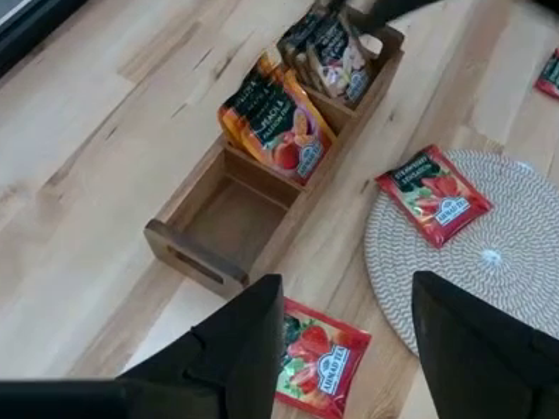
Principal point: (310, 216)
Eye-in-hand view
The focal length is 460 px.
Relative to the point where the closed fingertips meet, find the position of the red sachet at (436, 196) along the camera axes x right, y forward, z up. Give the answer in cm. (9.1, 25.3, 3.4)
